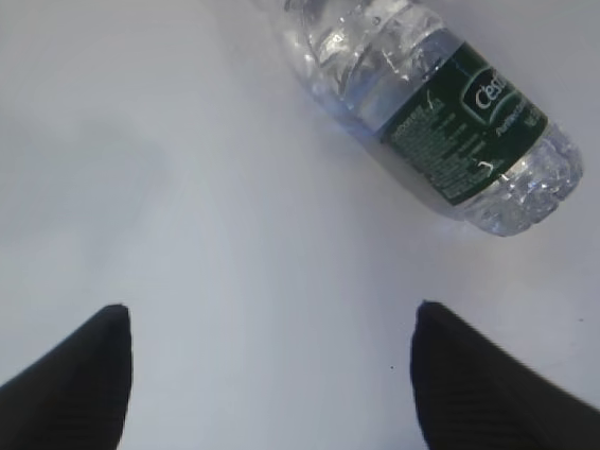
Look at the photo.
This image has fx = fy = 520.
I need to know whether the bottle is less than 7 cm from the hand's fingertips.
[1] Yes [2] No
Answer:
2
